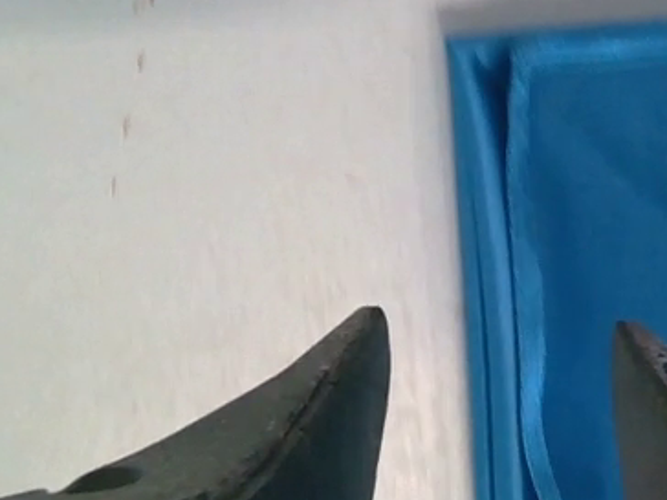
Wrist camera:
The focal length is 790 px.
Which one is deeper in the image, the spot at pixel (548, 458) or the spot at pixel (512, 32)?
the spot at pixel (548, 458)
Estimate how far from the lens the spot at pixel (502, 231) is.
8.7 inches
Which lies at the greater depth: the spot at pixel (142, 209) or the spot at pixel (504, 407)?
the spot at pixel (504, 407)
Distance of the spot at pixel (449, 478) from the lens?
10.1 inches
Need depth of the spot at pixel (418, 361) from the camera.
9.4 inches
